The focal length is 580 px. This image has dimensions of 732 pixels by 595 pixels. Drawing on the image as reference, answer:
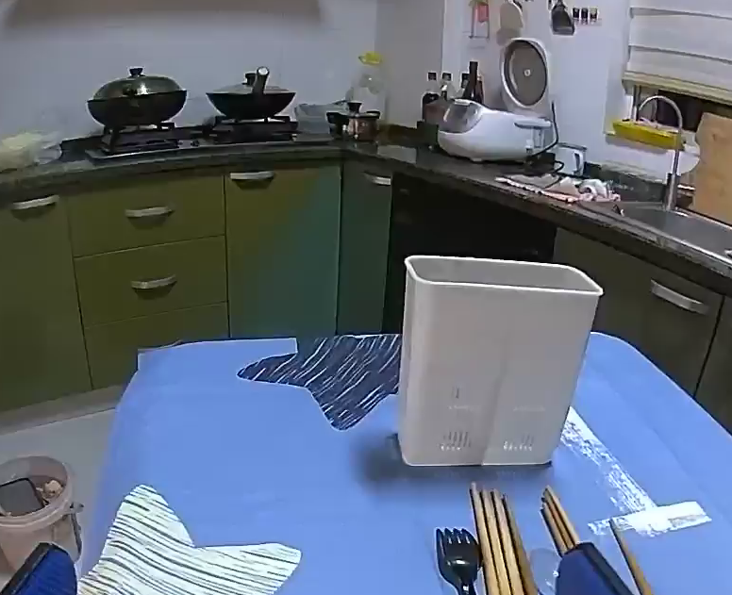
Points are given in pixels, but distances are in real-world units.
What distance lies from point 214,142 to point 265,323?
0.632 metres

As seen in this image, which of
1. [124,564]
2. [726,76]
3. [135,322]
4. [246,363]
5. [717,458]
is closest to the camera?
[124,564]

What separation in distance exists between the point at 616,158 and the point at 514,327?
143.4 cm

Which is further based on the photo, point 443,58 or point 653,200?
point 443,58

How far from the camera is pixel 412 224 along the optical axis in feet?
5.285

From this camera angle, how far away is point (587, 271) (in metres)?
1.123

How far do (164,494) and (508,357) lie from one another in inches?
10.97

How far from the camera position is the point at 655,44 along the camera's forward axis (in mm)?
1489

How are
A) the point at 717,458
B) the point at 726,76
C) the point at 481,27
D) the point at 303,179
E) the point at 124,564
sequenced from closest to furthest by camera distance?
1. the point at 124,564
2. the point at 717,458
3. the point at 726,76
4. the point at 303,179
5. the point at 481,27

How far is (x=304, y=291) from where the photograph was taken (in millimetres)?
1985

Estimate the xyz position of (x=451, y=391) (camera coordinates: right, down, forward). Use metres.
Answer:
(0.064, 0.069, 0.428)

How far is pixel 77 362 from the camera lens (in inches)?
64.06

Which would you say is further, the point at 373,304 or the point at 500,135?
the point at 373,304

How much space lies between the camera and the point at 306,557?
35.2 centimetres

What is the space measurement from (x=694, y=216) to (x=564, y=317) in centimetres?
116.9

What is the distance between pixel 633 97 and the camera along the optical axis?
162.6cm

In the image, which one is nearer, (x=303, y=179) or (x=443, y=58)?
(x=303, y=179)

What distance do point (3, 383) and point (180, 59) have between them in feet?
4.318

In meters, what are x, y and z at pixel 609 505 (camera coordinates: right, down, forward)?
(0.201, 0.160, 0.419)

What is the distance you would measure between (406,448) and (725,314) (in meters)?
0.718

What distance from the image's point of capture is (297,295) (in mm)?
1972

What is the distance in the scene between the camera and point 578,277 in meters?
0.446

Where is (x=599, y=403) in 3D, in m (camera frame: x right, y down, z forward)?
(0.248, 0.103, 0.571)
